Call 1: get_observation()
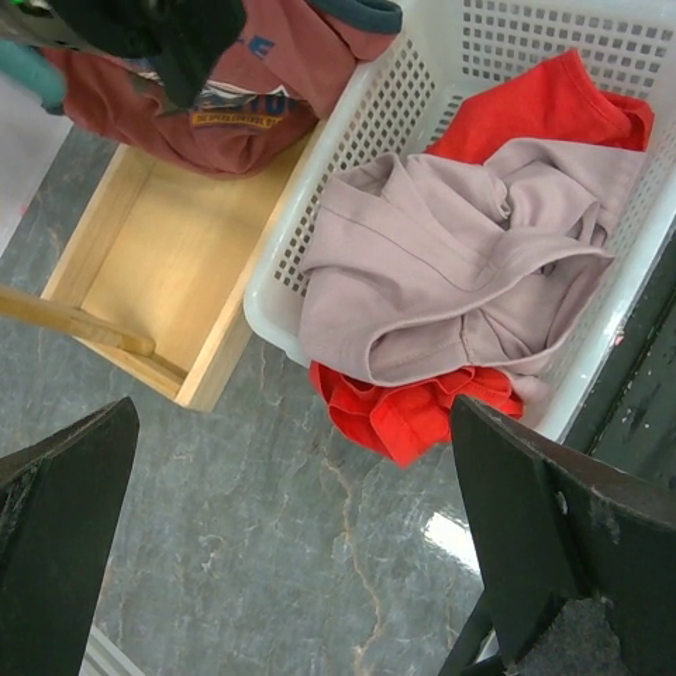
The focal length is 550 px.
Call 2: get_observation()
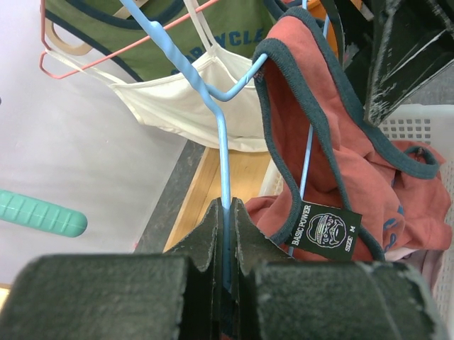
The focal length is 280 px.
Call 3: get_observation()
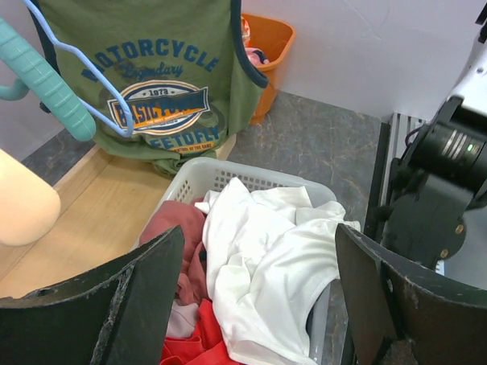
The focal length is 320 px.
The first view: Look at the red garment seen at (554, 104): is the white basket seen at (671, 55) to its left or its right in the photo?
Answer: right
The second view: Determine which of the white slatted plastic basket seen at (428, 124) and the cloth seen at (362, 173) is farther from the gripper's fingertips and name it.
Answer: the white slatted plastic basket
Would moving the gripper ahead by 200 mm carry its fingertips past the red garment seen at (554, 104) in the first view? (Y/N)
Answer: N
